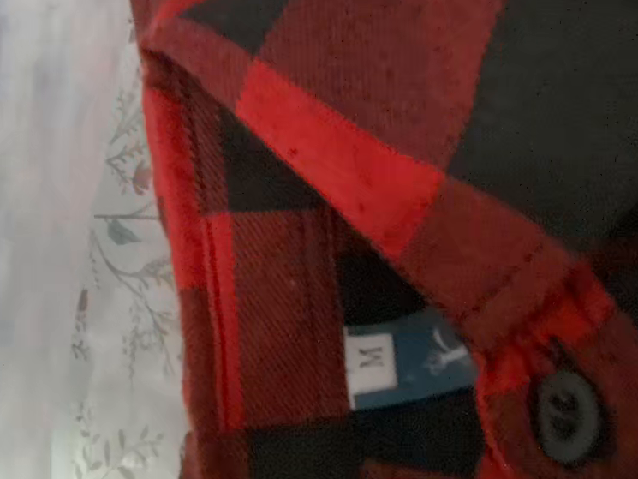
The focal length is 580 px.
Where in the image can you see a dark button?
(569,416)

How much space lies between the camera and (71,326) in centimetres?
22.0

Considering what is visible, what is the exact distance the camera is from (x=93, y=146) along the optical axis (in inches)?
8.99

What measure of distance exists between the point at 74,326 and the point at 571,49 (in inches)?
7.67

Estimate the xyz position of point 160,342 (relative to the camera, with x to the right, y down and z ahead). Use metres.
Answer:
(-0.052, 0.032, 0.186)

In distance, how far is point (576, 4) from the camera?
0.295 ft

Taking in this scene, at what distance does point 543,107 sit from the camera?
0.090 m

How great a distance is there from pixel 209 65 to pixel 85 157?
134 mm

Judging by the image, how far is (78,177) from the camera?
0.231m

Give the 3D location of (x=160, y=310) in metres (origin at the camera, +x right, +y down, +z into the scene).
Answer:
(-0.053, 0.022, 0.188)

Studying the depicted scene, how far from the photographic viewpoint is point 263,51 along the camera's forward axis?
4.44 inches

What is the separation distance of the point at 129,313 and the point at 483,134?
0.474 ft

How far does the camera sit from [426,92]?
3.90 inches

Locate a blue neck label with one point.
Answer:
[413, 363]

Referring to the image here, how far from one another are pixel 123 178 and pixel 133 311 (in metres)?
0.047

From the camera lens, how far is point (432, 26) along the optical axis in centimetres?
10.0
